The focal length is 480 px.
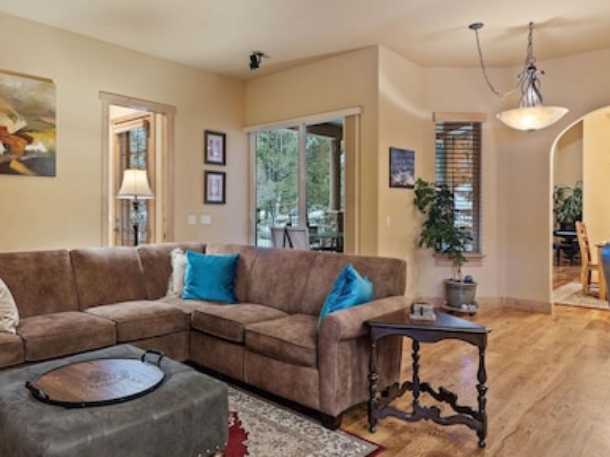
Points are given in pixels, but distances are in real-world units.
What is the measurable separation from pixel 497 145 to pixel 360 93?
2051 mm

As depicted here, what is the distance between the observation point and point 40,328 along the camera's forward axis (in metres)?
2.85

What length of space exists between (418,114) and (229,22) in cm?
273

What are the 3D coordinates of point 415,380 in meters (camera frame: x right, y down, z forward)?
(0.63, 0.89, 3.01)

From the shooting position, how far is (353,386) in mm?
2916

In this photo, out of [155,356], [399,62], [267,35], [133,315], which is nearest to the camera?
[155,356]

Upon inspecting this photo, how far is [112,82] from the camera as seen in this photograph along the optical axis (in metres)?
4.93

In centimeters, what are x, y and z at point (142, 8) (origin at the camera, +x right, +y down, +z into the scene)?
(-145, -196, 404)

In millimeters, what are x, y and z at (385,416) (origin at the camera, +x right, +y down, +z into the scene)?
(436, 1065, 2870)

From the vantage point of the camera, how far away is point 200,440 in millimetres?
2107

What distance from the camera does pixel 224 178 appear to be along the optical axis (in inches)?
246

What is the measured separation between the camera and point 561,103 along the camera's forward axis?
596 cm

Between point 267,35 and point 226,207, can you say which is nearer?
point 267,35

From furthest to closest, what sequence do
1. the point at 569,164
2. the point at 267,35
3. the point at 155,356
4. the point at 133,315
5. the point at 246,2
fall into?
the point at 569,164
the point at 267,35
the point at 246,2
the point at 133,315
the point at 155,356

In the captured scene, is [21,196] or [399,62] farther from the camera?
[399,62]

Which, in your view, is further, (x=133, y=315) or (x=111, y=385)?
(x=133, y=315)

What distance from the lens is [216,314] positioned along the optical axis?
3410 mm

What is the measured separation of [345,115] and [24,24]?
11.4ft

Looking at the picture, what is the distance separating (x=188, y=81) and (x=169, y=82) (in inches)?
12.0

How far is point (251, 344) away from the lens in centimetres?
313

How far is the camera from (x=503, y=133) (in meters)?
6.34

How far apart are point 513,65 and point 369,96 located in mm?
2057

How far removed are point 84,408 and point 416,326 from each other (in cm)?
168
